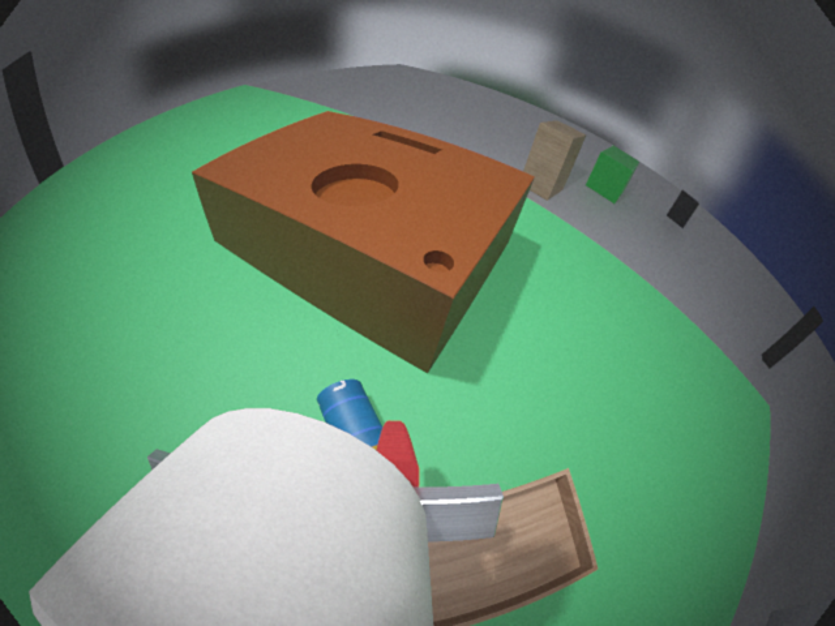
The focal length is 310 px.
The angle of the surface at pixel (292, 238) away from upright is 0°.
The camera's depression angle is 52°.
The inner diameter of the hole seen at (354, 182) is 5 cm.
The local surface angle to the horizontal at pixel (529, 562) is 0°.
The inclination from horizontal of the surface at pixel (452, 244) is 0°.
